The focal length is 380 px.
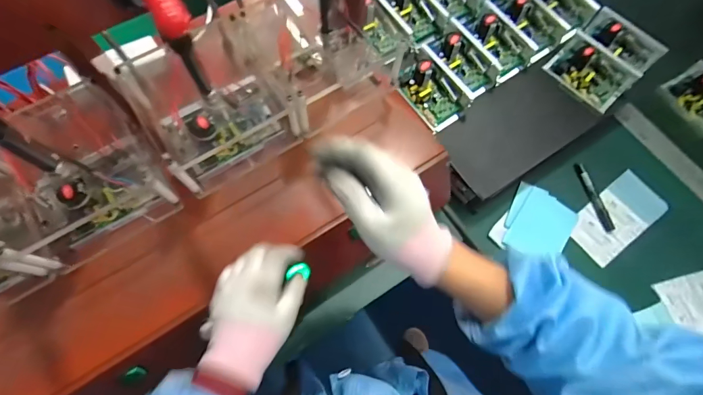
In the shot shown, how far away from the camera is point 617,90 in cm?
65.2

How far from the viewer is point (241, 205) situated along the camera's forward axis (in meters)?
0.499

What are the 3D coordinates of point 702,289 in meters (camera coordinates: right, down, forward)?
(0.568, 0.148, 0.618)

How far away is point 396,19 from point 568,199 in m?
0.444

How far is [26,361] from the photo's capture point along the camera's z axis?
432 mm

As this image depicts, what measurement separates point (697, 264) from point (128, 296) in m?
0.843

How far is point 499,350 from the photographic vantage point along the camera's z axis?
0.318 meters

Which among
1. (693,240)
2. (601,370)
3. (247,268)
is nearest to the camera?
(601,370)

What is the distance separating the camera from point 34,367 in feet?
1.407

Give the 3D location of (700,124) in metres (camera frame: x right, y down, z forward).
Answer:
(0.650, -0.137, 0.711)

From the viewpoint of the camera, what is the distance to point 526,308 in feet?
0.983

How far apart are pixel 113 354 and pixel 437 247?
381 millimetres

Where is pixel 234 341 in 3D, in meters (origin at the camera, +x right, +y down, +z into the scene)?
(-0.115, 0.141, 0.376)

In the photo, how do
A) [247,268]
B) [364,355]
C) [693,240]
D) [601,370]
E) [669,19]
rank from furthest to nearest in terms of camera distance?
[364,355] → [669,19] → [693,240] → [247,268] → [601,370]

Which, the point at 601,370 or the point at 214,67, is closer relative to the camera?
the point at 601,370

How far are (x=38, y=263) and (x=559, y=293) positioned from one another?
1.652 feet

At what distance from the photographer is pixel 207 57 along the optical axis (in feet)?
1.674

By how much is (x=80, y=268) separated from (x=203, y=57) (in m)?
0.304

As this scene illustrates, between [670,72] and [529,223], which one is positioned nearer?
[529,223]

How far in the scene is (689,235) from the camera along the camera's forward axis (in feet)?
2.086

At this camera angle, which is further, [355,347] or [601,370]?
[355,347]

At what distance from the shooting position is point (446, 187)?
578 mm

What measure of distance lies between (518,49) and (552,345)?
1.739 feet
